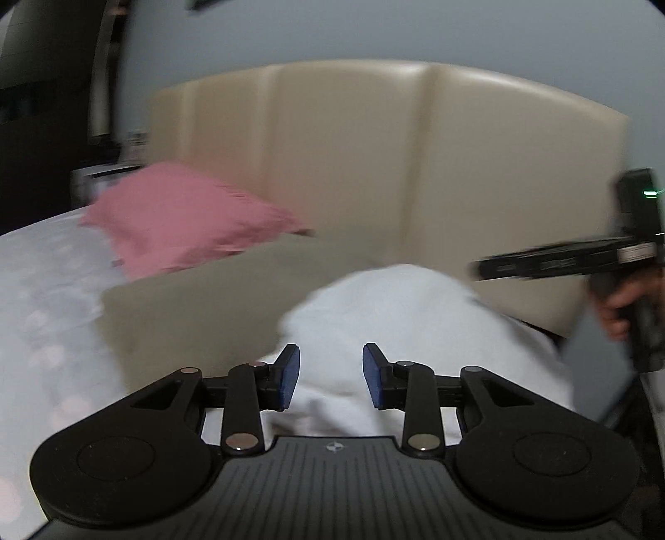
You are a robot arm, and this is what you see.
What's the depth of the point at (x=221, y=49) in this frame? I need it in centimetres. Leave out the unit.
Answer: 90.0
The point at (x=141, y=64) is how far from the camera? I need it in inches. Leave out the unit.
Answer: 48.8
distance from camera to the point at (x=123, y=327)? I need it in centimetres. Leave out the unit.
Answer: 30.6
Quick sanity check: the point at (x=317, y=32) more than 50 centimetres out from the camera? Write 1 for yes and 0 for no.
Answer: 1
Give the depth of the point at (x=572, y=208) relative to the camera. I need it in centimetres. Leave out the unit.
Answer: 48.6
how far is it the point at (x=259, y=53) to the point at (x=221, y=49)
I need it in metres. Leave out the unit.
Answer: 0.239
